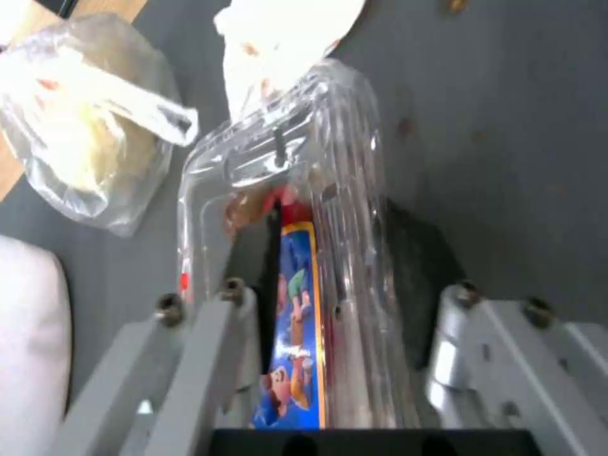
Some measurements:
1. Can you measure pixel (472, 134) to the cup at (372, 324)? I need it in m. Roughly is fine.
no cup visible
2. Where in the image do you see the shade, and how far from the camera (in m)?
shade not visible
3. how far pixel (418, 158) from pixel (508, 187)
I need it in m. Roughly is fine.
0.04
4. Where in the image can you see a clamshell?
(304, 208)
